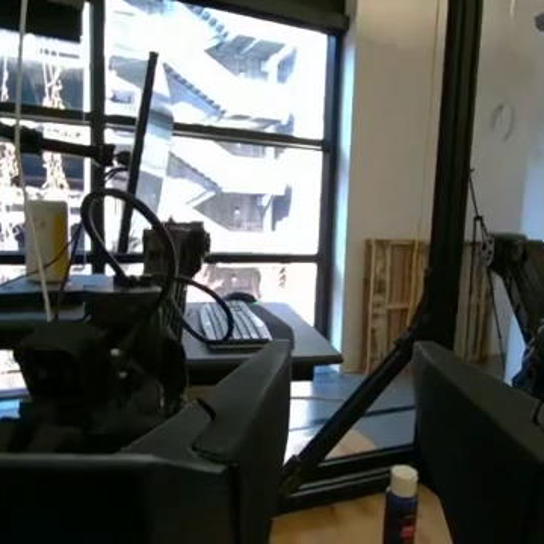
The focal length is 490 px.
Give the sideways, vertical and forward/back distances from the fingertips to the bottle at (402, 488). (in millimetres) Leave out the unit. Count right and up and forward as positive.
[89, -321, 301]

